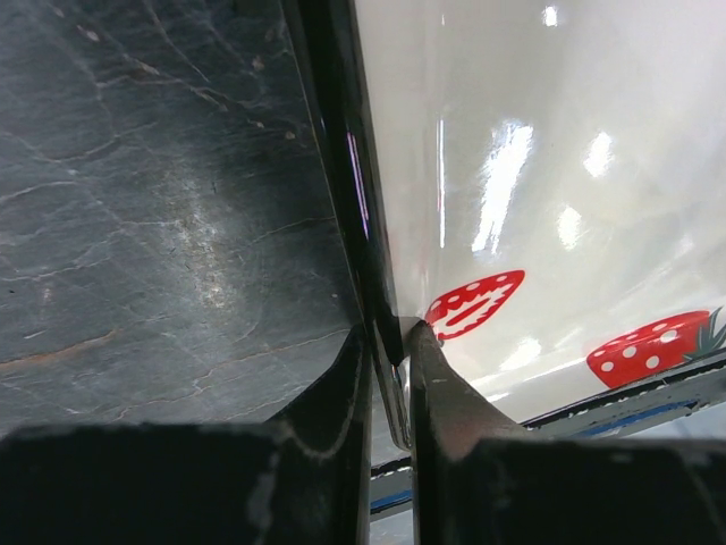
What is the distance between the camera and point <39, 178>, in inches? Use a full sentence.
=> Along the camera's viewing axis, point <39, 178> is 3.3 inches out.
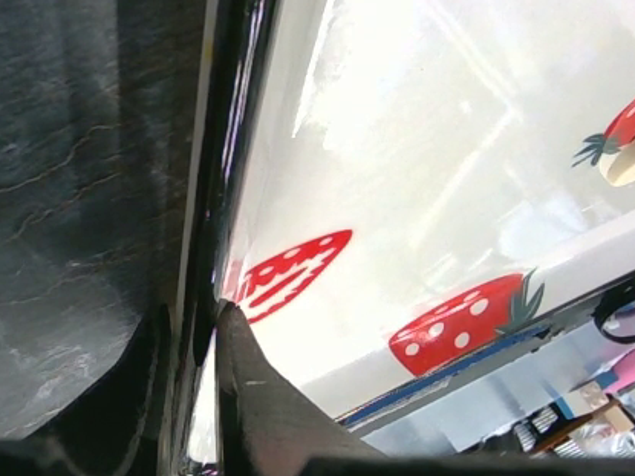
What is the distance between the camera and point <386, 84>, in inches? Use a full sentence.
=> Along the camera's viewing axis, point <386, 84> is 4.8 inches out.
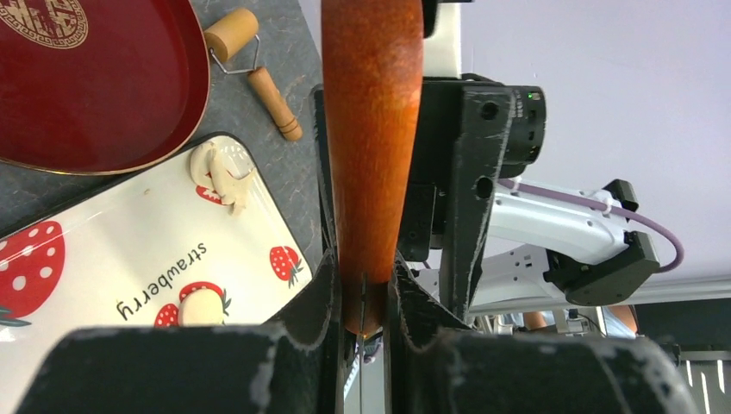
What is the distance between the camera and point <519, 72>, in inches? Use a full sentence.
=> Along the camera's viewing axis, point <519, 72> is 26.4 inches out.
